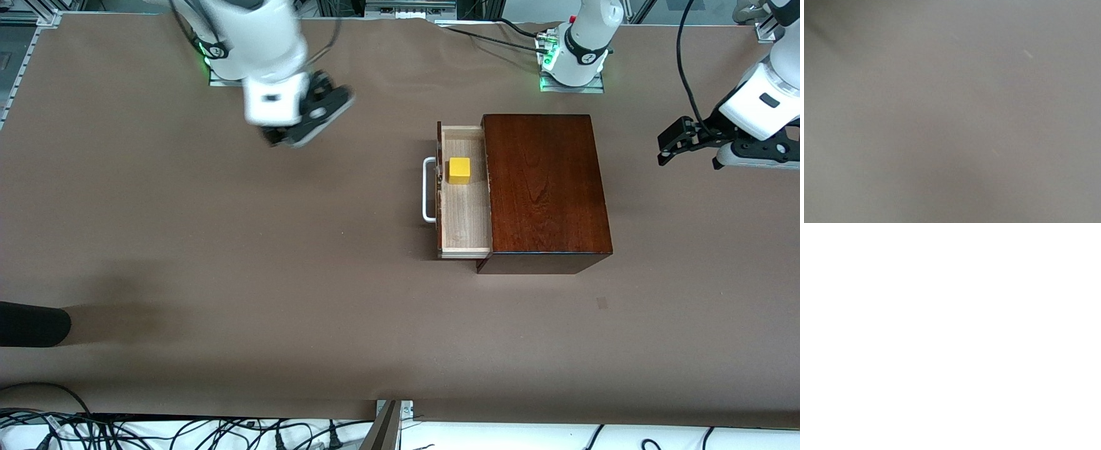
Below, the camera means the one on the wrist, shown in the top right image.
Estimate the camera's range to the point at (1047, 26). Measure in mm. 487 millimetres.
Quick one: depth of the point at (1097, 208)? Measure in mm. 535 millimetres.
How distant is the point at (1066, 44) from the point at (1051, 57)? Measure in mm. 26 millimetres.
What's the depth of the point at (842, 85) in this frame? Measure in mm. 528 millimetres.
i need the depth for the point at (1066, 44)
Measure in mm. 491 millimetres.
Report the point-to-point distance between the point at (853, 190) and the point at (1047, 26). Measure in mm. 371 millimetres.
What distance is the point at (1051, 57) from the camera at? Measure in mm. 496 millimetres.
